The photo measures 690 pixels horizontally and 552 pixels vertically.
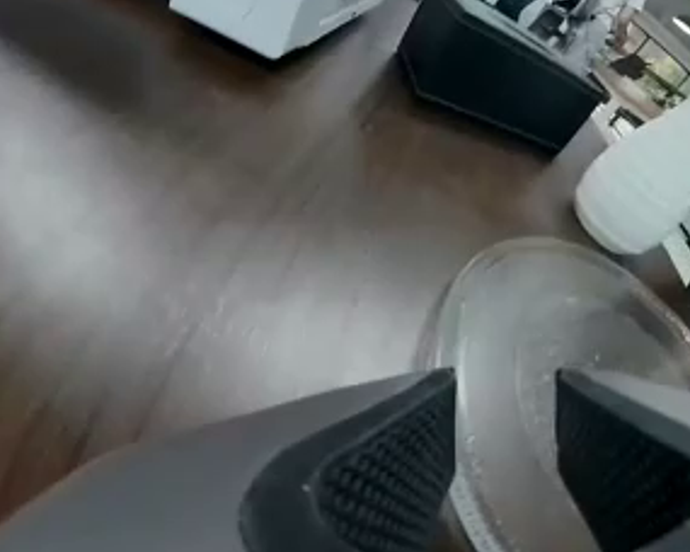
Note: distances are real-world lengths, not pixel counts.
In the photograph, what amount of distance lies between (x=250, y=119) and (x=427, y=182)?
4.79 inches

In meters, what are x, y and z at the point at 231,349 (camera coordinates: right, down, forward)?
(-0.043, 0.028, 0.151)

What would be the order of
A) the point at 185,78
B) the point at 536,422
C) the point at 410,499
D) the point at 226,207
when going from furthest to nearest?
the point at 185,78
the point at 226,207
the point at 536,422
the point at 410,499

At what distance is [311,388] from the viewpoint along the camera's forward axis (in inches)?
5.94

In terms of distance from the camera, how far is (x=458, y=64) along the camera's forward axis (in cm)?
28.0

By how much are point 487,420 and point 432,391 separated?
6.5cm

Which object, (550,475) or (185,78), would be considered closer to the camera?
(550,475)

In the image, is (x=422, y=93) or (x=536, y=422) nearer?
(x=536, y=422)

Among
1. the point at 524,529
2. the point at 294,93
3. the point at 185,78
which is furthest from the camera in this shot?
the point at 294,93

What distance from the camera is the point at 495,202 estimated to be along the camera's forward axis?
261 millimetres

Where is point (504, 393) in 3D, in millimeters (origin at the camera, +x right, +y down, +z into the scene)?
(70, 58, 163)

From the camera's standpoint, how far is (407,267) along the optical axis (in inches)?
7.83

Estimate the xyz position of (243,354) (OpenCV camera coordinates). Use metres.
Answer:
(-0.039, 0.030, 0.151)

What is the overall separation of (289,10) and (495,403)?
256 millimetres

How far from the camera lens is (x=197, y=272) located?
0.164 m

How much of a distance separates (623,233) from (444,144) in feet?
0.591

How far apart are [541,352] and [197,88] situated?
25.8 cm

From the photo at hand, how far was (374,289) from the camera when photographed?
0.608 ft

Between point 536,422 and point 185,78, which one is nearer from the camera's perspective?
point 536,422

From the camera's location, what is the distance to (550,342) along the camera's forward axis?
0.187 metres

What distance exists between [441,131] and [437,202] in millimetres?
99

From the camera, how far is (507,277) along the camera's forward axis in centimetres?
20.1

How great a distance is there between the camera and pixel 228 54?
0.835 ft
